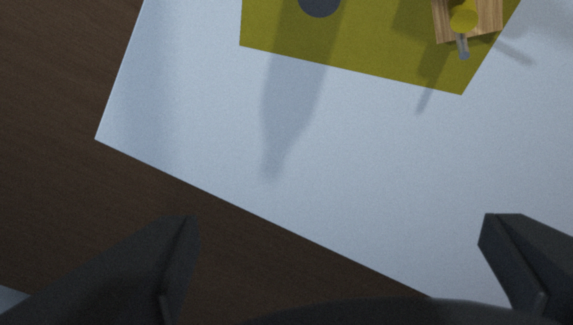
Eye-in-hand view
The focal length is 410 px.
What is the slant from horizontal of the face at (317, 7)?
approx. 0°

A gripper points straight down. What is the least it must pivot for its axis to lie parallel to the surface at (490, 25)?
approx. 90°

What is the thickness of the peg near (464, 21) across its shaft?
approx. 27 millimeters

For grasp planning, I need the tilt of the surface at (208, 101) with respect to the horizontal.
approx. 0°

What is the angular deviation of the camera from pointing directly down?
approx. 50°

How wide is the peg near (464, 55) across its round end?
approx. 11 millimeters

